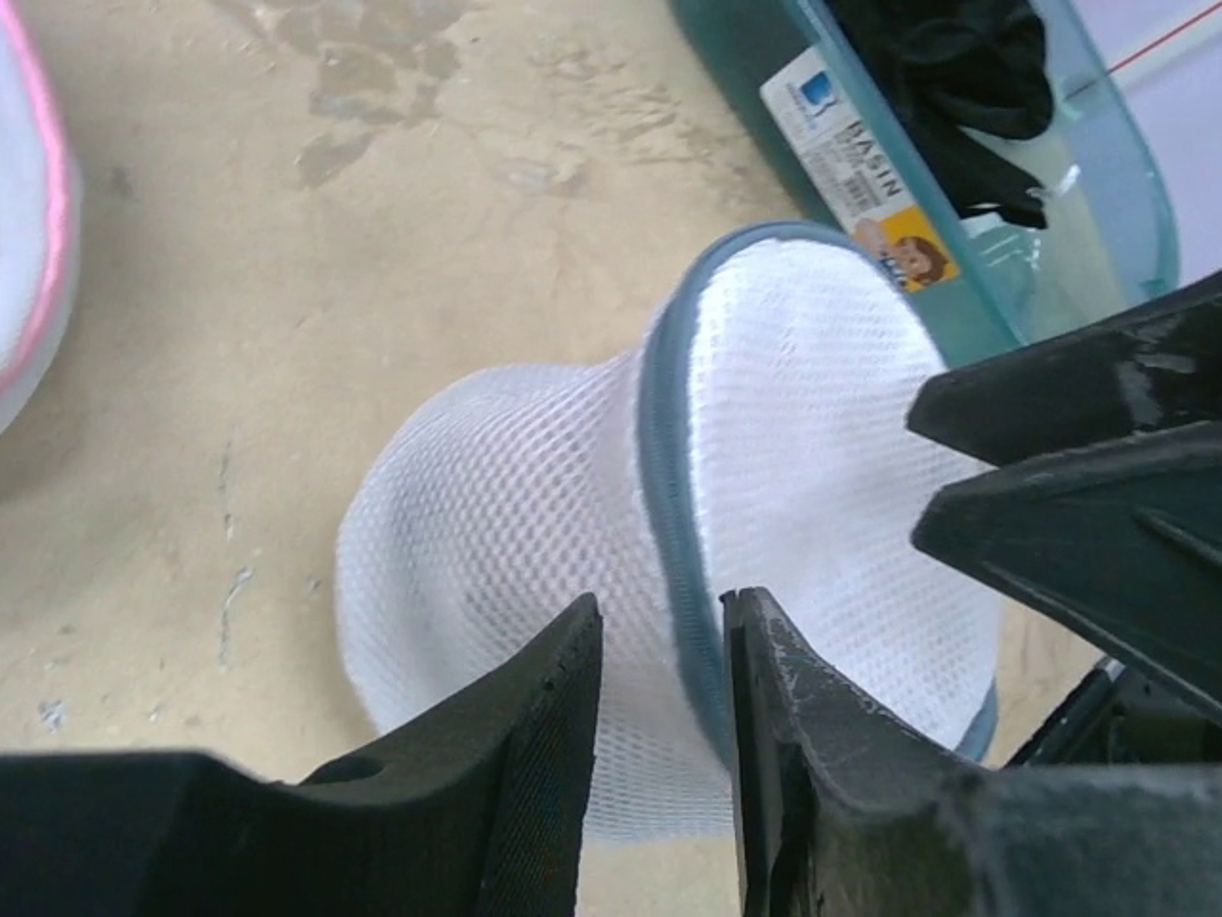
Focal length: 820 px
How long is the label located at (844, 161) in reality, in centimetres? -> Approximately 12.2cm
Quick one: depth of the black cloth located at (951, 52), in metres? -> Approximately 0.449m
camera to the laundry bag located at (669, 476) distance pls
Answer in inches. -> Approximately 6.5in
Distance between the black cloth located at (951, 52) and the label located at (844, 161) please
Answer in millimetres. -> Approximately 123mm
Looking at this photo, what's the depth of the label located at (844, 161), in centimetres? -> Approximately 38.9cm
